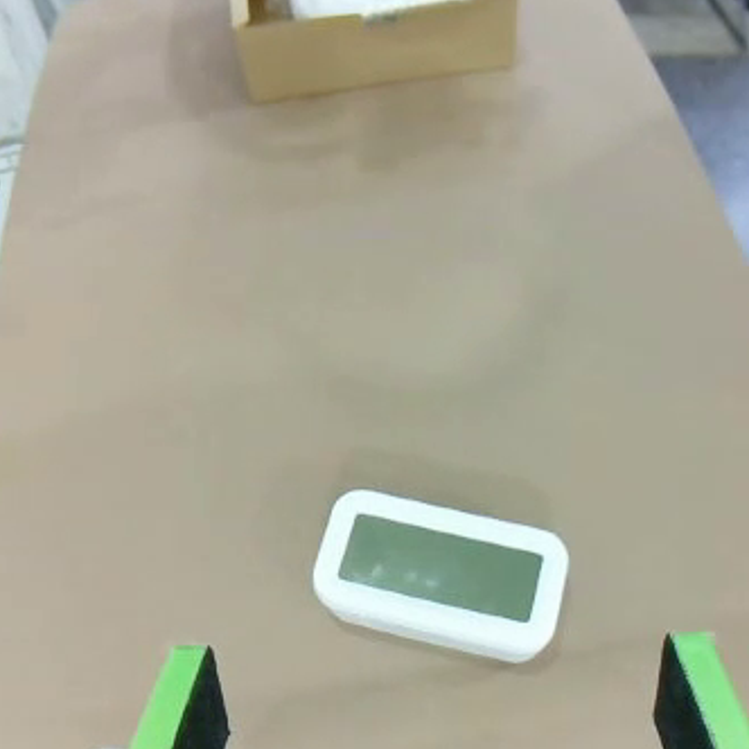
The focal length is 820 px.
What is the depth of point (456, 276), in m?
0.591
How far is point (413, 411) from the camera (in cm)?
54.2
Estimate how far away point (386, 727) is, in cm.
45.0
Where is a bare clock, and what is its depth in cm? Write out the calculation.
Pixel: (443, 576)
Endpoints: (321, 547), (561, 603)
Apparent size = sqrt((561 - 321)^2 + (603 - 547)^2) = 246 px
Physical size ≈ 13.6 cm
Depth = focal length * physical size / apparent size = 820 * 13.6 / 246 = 45.3 cm
